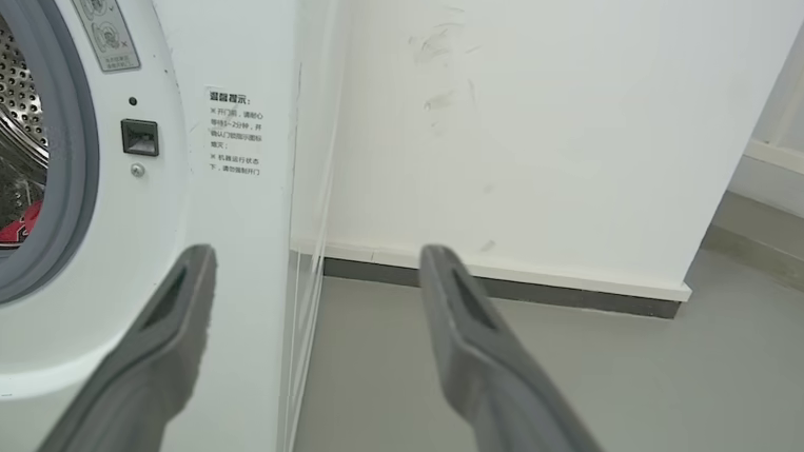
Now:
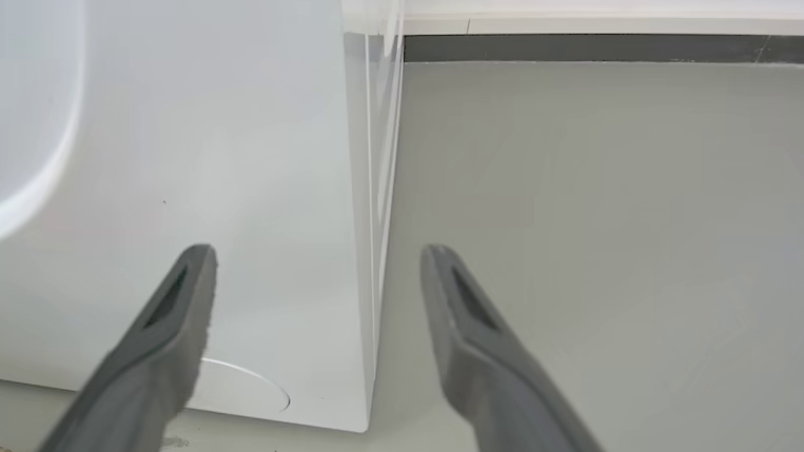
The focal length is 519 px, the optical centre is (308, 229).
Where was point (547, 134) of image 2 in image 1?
[426, 346]
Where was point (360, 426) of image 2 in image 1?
out of view
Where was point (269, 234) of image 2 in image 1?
[227, 404]
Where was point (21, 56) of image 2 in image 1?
[110, 291]
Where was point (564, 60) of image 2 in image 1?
hidden
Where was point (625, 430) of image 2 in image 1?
out of view
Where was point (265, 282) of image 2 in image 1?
[217, 436]
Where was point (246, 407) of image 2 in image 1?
out of view
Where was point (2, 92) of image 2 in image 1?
[88, 305]
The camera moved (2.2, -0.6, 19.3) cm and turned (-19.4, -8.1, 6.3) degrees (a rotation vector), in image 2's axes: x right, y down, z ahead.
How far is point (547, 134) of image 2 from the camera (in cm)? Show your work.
Match in image 1: (426, 346)
Lens distortion: small
Corrected for the turn = (426, 346) rotated by (19.4, 8.1, -6.3) degrees = (507, 151)
Shift in x = 507 - 547 = -40 px
Pixels from centre = 507 - 308 = 199 px
Depth = (focal length × move right - pixels from centre × move ahead) / shift = (519 × 2.2 - 199 × 19.3) / (-40) = (1141.8 - 3840.7) / (-40) = -2698.9 / (-40) = 67.5 cm
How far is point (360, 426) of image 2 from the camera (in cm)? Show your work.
Match in image 1: out of view, so can't triangulate
Estimated depth ≈ 41.2 cm
